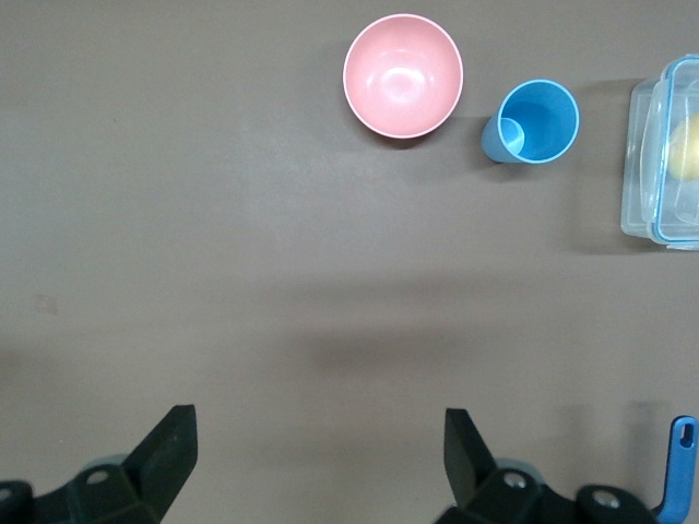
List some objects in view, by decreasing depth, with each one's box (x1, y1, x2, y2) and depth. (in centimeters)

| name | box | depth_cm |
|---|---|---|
| pink bowl | [343, 14, 463, 139] | 51.0 |
| blue cup | [482, 79, 580, 164] | 48.7 |
| clear plastic container | [621, 55, 699, 250] | 46.3 |

